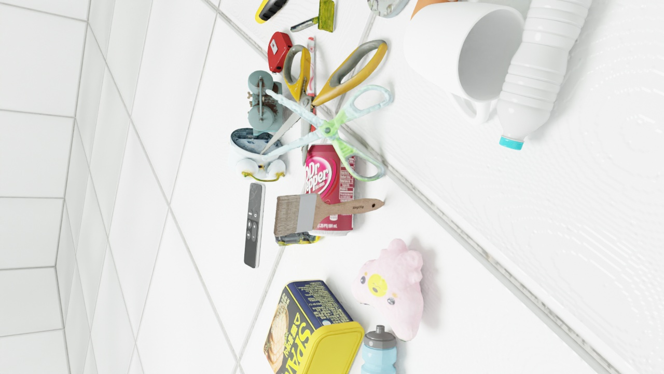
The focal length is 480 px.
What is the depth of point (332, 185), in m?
0.58
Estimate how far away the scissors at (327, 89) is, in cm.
62.7
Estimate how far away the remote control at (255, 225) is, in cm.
82.9
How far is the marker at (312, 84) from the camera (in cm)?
69.5
